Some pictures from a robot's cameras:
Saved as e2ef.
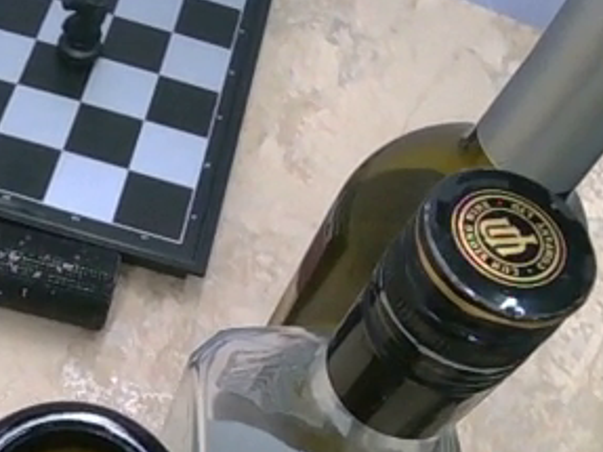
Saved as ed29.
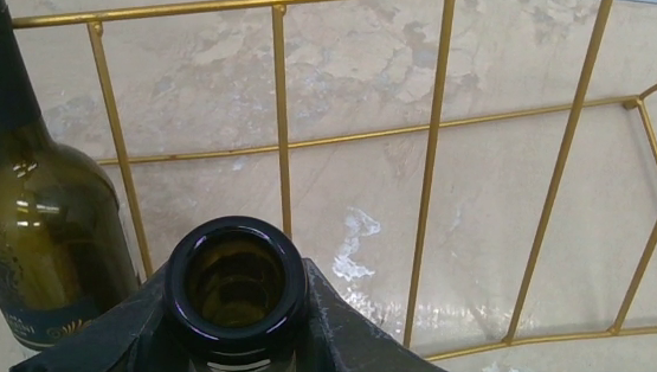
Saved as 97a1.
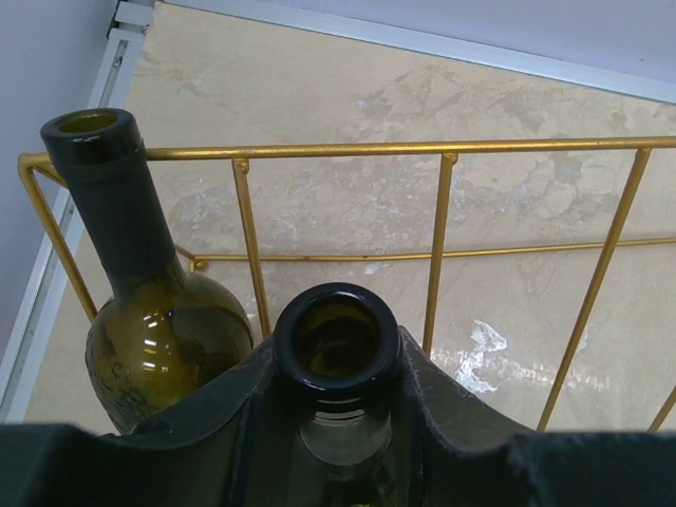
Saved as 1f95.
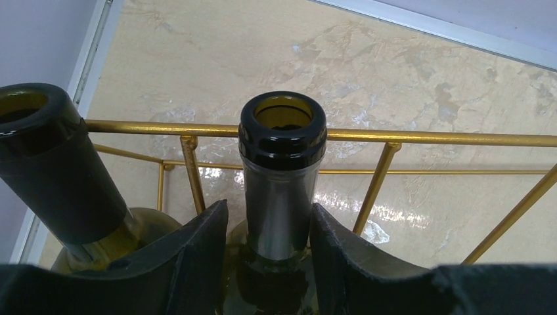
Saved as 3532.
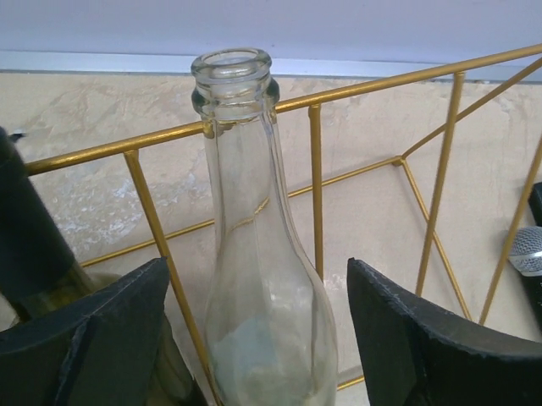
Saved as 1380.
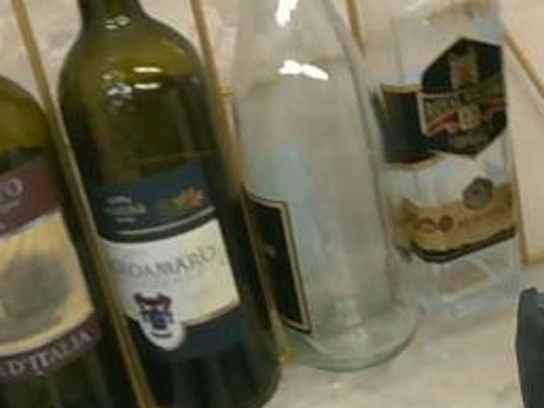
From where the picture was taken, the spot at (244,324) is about 47.2 cm away.
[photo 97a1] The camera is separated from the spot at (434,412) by 7.6 cm.
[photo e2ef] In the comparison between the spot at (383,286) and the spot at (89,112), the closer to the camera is the spot at (383,286).
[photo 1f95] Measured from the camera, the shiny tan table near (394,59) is 33.6 cm away.
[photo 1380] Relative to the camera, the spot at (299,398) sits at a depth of 54.5 cm.
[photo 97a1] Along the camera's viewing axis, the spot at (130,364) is 19.7 cm out.
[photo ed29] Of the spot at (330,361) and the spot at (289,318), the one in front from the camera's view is the spot at (330,361).
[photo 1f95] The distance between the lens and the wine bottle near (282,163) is 8.7 cm.
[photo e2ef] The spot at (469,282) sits 14.4 cm from the camera.
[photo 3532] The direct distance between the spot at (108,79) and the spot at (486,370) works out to 40.5 cm.
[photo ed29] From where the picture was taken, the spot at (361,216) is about 43.1 cm away.
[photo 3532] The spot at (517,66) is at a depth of 47.5 cm.
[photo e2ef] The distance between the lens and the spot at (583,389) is 49.2 cm.
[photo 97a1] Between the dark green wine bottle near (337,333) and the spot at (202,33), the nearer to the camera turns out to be the dark green wine bottle near (337,333).
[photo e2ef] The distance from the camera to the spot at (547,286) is 14.7 cm.
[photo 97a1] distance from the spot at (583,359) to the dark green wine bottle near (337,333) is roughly 31.9 cm
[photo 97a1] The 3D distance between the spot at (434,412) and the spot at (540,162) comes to 37.7 cm.
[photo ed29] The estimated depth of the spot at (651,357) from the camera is 44.1 cm.
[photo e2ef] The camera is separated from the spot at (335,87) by 57.4 cm.
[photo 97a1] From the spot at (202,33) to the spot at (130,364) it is 34.7 cm.
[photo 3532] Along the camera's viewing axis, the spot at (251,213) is 15.7 cm out.
